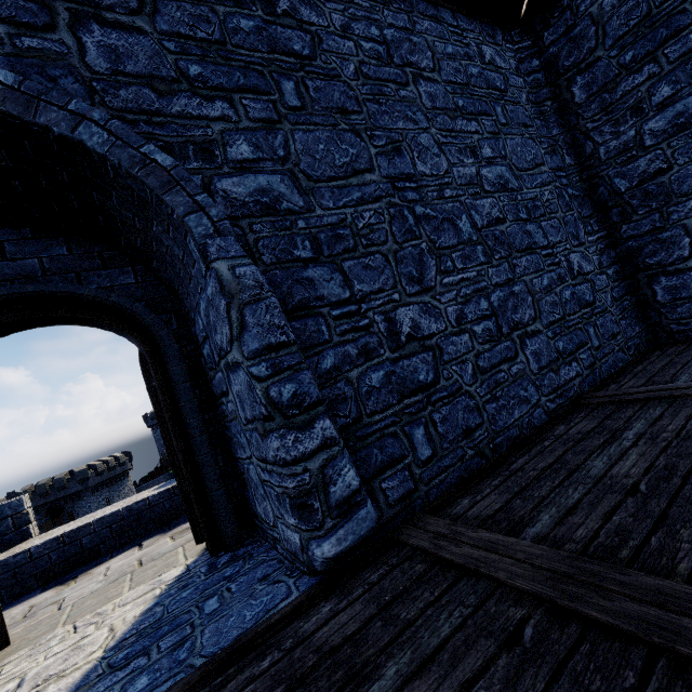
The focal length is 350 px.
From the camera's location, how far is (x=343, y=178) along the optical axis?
3416mm

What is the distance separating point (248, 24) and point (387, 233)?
236cm

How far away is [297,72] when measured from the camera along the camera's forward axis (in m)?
3.46

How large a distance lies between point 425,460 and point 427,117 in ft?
13.3

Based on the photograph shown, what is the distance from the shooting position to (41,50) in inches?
94.1

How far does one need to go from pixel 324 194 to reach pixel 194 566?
12.7ft

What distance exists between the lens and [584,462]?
282 cm

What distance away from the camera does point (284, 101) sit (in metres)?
3.30

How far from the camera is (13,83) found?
2.18 meters

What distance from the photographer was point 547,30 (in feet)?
19.3

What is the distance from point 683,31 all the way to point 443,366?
5917 millimetres

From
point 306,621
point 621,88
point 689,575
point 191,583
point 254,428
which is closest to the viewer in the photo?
point 689,575

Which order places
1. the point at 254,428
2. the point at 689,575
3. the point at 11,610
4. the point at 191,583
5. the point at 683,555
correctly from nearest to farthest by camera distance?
the point at 689,575, the point at 683,555, the point at 254,428, the point at 191,583, the point at 11,610

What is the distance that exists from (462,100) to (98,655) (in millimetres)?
6928

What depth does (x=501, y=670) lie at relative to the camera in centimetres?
140

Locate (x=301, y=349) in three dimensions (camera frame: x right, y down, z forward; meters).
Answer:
(-0.36, 0.03, 2.78)

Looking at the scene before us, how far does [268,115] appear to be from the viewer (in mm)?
3172

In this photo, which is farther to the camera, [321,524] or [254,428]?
[254,428]

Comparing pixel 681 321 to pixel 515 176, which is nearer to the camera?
pixel 515 176

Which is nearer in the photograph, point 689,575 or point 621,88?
point 689,575

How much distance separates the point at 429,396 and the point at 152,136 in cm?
313

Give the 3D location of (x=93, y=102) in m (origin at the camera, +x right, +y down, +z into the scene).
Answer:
(-1.80, -1.74, 2.47)

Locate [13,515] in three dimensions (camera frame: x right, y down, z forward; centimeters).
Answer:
(-535, 272, 557)
